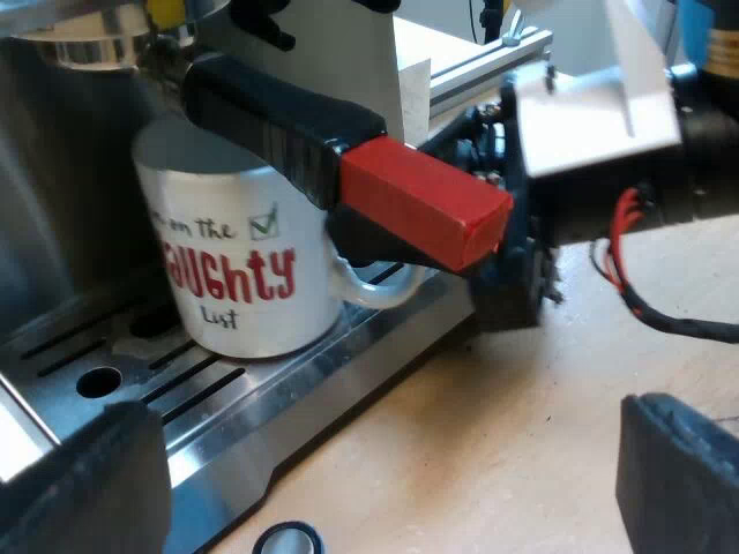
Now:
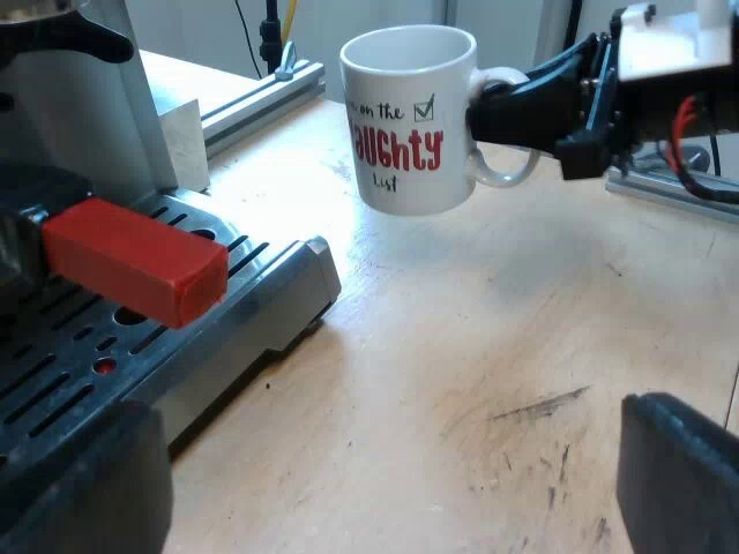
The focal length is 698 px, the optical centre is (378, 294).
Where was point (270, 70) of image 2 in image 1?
[490, 37]
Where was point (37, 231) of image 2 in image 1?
[337, 160]
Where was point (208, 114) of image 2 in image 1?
[436, 74]
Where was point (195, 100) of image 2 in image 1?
[428, 60]
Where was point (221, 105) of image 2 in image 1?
[448, 67]
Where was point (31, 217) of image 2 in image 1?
[334, 147]
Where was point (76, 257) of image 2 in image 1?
[370, 190]
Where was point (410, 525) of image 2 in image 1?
[607, 512]
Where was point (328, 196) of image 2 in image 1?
hidden
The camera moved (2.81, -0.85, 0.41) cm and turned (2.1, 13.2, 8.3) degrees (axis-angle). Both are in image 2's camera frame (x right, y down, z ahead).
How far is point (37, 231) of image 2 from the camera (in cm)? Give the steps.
Match in image 1: (337, 160)
Lens distortion: small
With the camera's turn undone = (337, 160) rotated by (-2.1, -13.2, -8.3) degrees = (154, 201)
Parallax in x = 154 - 37 = 117 px
Pixels from centre = 154 - 378 = -224 px
Depth = (focal length · move right - pixels from centre · move ahead) / parallax = (698 · 2.81 - (-224) · 0.41) / 117 = (1961.38 - (-91.84)) / 117 = 2053.22 / 117 = 17.5 cm
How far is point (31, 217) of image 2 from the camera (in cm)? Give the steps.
Match in image 1: (334, 147)
Lens distortion: small
With the camera's turn undone = (334, 147) rotated by (-2.1, -13.2, -8.3) degrees = (148, 188)
Parallax in x = 148 - 31 = 117 px
Pixels from centre = 148 - 378 = -230 px
Depth = (focal length · move right - pixels from centre · move ahead) / parallax = (698 · 2.81 - (-230) · 0.41) / 117 = (1961.38 - (-94.3)) / 117 = 2055.68 / 117 = 17.6 cm
